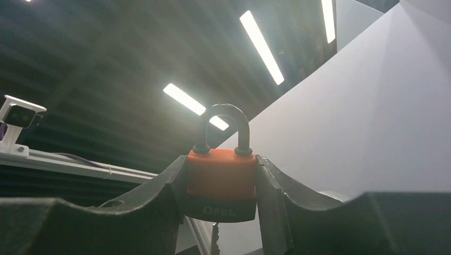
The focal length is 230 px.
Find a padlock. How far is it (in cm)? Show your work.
Pixel: (221, 201)
Edges: (220, 104), (220, 222)
Size in the image = 222 − 104 = 118 px
Physical size ≈ 6.9 cm
Depth = focal length × physical size / size in the image = 230 × 6.9 / 118 = 13.4 cm
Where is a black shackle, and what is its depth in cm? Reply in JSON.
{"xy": [224, 109], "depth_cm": 14.3}
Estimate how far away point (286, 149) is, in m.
0.80
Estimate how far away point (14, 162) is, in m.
0.47
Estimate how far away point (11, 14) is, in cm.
157.2
